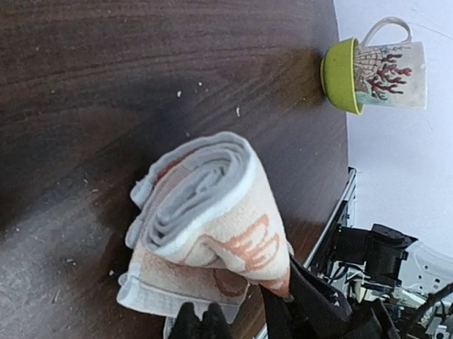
Q: Suppose another picture is butted against this photo's left edge. Is the mug nearer that shared border than the opposite edge?
A: No.
Q: Quick one, camera's view: which side of the mug is closer to the gripper, left or right?
A: Left.
